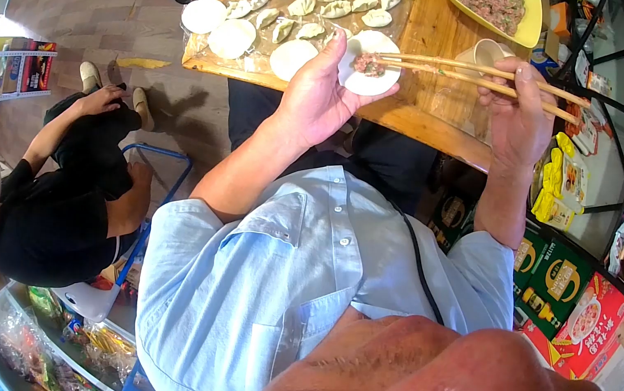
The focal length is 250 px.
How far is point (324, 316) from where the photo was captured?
0.589 feet

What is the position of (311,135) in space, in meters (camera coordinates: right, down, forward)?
(0.000, -0.066, 0.274)

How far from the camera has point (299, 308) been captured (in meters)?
0.17

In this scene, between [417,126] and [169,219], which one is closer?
[169,219]

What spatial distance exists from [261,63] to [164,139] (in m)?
0.95

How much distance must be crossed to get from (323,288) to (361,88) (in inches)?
8.69

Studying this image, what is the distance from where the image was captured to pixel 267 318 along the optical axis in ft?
0.63

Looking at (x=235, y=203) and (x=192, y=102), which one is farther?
(x=192, y=102)

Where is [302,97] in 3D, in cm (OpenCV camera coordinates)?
(-1.0, -9.8, 24.2)

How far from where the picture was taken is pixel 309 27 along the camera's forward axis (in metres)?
0.34

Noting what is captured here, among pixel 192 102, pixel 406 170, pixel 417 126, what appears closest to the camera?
pixel 417 126

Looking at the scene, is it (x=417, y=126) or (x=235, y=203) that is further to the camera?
(x=417, y=126)

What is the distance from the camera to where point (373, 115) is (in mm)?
402

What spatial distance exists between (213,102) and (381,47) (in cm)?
93.2

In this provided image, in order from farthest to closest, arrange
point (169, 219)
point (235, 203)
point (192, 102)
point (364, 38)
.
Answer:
point (192, 102)
point (235, 203)
point (169, 219)
point (364, 38)

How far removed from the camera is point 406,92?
0.39 meters

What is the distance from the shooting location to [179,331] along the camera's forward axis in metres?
0.17

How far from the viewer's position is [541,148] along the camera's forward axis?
170 mm

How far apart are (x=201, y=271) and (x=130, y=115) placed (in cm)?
101.5

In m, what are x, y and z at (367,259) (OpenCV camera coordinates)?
(0.058, 0.066, 0.252)

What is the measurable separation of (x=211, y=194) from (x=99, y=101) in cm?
52.7

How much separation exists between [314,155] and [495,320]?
0.44 meters

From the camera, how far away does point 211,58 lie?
14.56 inches
